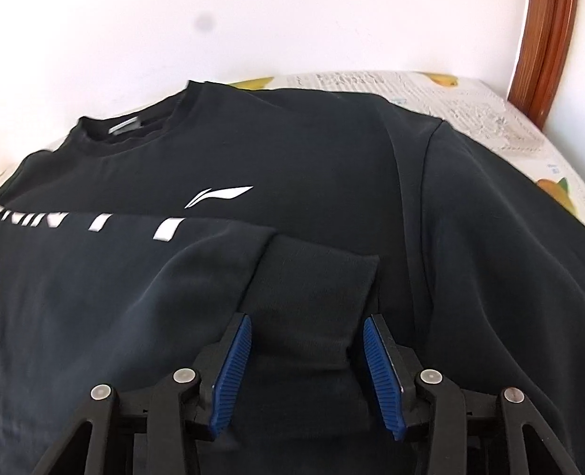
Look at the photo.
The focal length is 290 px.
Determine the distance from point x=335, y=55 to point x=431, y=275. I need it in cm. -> I'd say 33.1 centimeters.
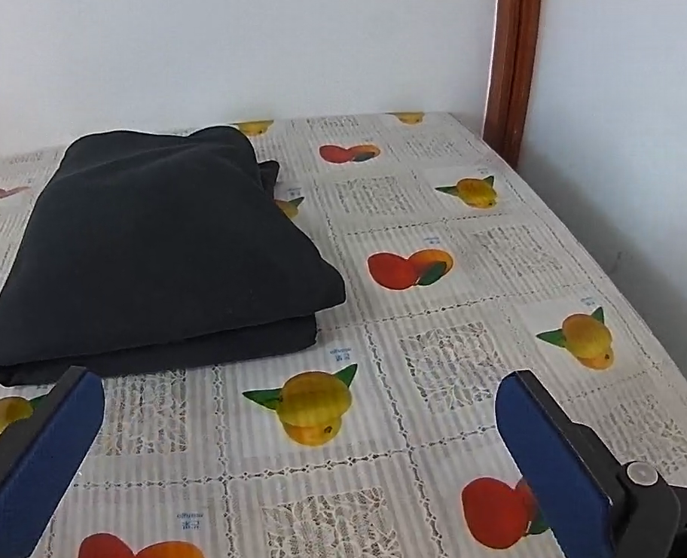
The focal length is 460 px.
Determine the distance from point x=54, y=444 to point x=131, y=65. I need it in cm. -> I'd say 66.3 centimeters.
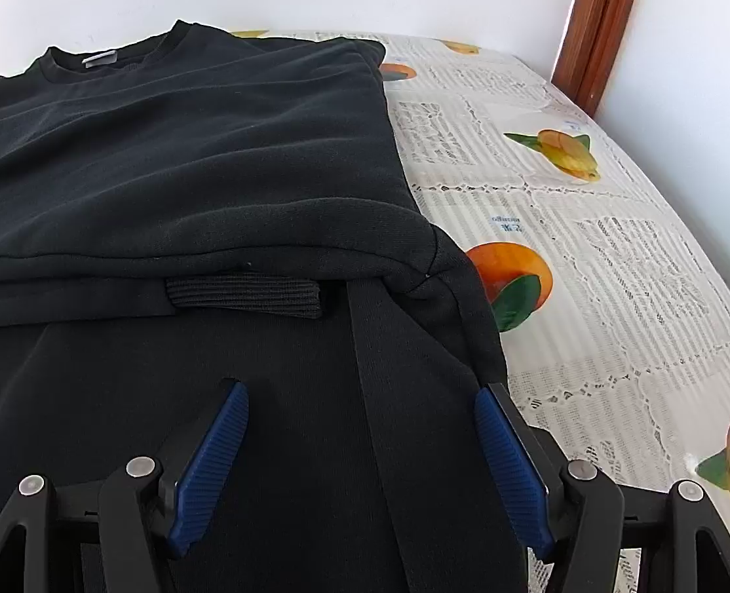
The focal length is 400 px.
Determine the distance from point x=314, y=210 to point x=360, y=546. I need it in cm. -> I'd say 10.1 centimeters.
